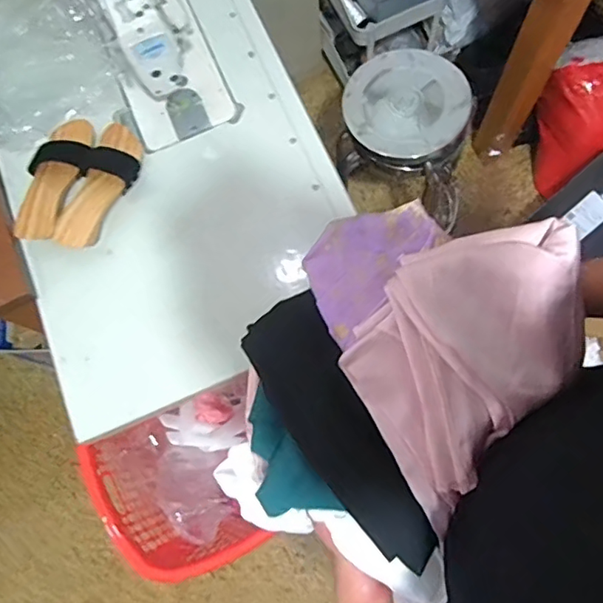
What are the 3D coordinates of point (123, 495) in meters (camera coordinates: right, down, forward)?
(-0.361, 0.394, 1.089)

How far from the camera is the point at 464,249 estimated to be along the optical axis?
0.45 m

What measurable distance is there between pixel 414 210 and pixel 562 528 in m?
0.35

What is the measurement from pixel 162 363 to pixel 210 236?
0.739ft

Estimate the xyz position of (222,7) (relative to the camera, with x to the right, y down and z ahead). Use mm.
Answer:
(-149, -553, 1009)

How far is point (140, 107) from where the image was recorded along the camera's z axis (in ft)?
3.18

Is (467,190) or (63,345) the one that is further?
(467,190)

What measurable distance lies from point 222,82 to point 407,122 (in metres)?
0.41

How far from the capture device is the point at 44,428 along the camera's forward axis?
1.59 metres

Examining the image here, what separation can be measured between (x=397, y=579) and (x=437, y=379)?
22.3 centimetres

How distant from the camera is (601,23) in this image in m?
1.60

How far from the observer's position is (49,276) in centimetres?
89.9

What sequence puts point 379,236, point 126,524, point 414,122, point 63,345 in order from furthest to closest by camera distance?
point 414,122
point 126,524
point 63,345
point 379,236

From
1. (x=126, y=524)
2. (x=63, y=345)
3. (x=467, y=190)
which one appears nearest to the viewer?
(x=63, y=345)

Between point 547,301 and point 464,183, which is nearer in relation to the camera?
point 547,301

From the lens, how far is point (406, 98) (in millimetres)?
1132

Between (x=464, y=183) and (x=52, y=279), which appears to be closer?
(x=52, y=279)

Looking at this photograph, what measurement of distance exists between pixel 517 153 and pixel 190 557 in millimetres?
1453

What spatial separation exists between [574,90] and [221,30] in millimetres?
931

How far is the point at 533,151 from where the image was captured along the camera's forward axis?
5.193ft

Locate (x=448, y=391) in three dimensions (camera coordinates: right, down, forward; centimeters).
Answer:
(11.9, 7.3, 43.5)

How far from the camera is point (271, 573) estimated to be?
1.43 meters

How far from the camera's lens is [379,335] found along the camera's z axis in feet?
1.51
